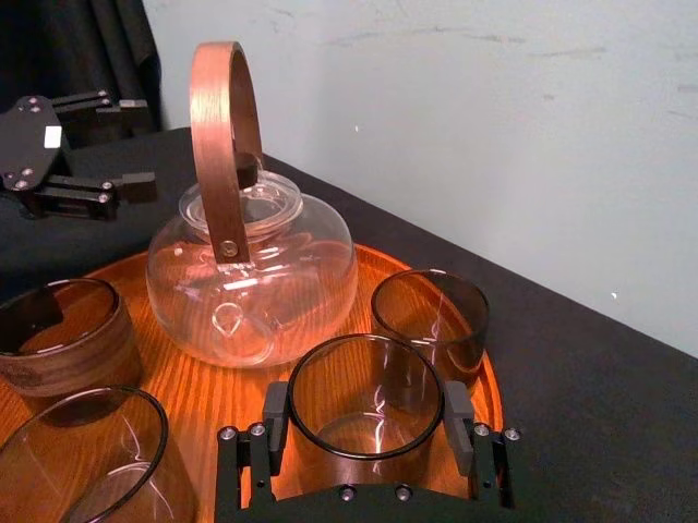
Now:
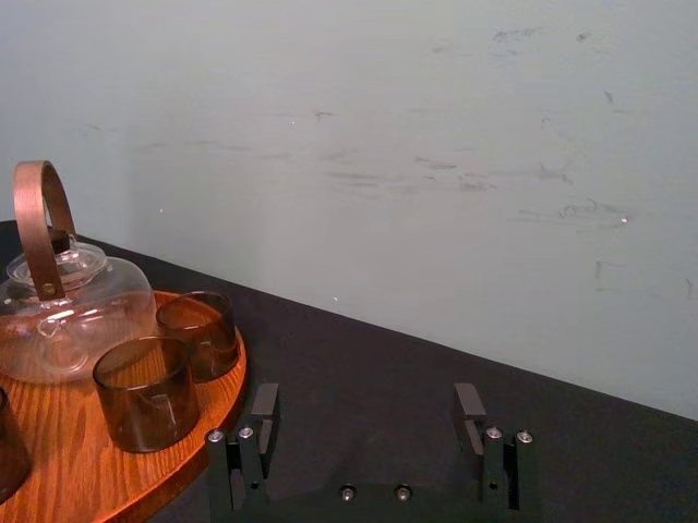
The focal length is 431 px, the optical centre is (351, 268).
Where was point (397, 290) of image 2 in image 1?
out of view
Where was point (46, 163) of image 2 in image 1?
[236, 47]
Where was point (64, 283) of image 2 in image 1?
[249, 238]
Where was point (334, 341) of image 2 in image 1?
[625, 374]
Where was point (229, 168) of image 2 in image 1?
[474, 71]
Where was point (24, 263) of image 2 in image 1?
[198, 197]
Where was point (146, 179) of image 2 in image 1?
[344, 85]
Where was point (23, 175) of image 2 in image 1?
[204, 64]
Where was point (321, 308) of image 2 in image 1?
[585, 304]
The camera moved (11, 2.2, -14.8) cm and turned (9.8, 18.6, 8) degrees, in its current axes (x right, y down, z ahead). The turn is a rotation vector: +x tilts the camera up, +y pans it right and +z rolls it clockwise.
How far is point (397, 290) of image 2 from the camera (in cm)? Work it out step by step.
Match in image 1: out of view, so can't triangulate
Estimated depth ~ 45.8 cm
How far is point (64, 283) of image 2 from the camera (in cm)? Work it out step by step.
Match in image 1: (249, 238)
Lens distortion: small
With the camera's turn undone = (249, 238) rotated by (-9.8, -18.6, -8) degrees = (83, 341)
Shift in y = 341 - 283 = 58 px
Pixels from centre = 341 - 268 = 73 px
Depth = (focal length * move down - pixels from centre * move ahead) / shift = (431 * 2.2 - 73 * (-14.8)) / 58 = (948.2 - (-1080.4)) / 58 = 2028.6 / 58 = 35.0 cm
